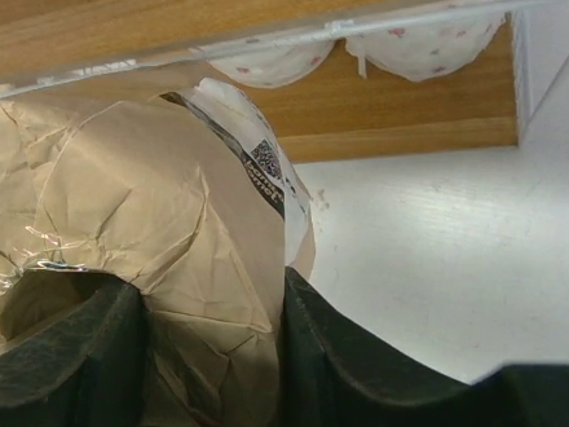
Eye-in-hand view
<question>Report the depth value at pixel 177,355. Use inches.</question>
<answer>4.5 in</answer>
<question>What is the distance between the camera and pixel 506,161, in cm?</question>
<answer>39.8 cm</answer>
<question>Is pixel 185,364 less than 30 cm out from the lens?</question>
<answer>Yes</answer>
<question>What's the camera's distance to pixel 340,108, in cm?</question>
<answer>41.8 cm</answer>
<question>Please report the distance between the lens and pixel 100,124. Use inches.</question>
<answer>4.5 in</answer>
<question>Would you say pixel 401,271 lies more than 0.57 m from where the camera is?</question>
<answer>No</answer>
